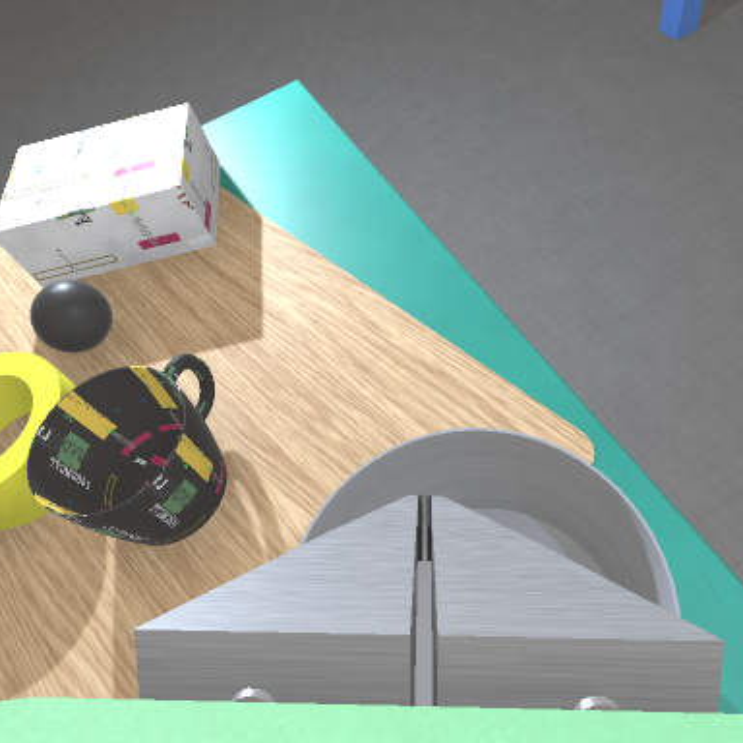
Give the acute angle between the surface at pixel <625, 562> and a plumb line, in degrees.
About 5°
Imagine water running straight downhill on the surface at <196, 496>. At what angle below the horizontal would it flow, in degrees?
About 82°
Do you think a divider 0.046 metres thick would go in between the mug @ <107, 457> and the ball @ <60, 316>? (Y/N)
Y
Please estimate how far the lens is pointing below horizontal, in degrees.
About 54°
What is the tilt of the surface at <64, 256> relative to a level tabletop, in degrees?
About 90°
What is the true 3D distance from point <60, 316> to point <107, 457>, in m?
About 0.120 metres
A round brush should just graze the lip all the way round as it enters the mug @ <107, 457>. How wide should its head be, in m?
About 0.093 metres
